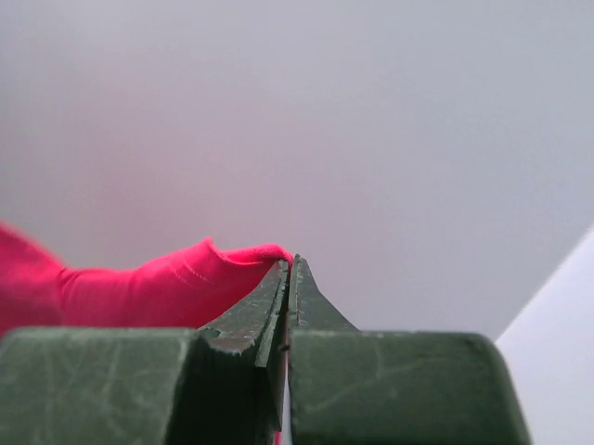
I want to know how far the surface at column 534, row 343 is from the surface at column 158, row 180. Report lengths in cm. 67.8
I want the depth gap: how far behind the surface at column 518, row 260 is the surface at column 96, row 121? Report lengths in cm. 8.8
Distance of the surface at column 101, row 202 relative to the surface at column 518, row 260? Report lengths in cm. 76.1
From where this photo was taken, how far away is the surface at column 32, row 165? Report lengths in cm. 72.5
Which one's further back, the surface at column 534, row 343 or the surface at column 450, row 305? surface at column 450, row 305
